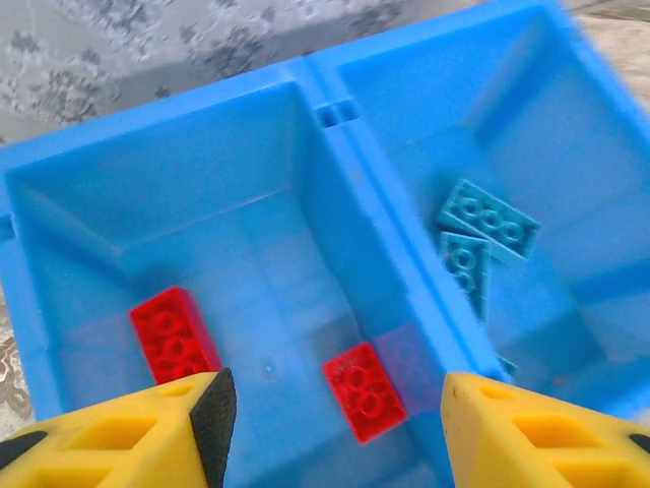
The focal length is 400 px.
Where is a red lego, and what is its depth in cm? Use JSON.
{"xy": [364, 391], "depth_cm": 23.3}
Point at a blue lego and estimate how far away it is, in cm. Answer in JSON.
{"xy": [474, 212], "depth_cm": 27.8}
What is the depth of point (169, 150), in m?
0.194
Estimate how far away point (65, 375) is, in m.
0.148
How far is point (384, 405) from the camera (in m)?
0.232
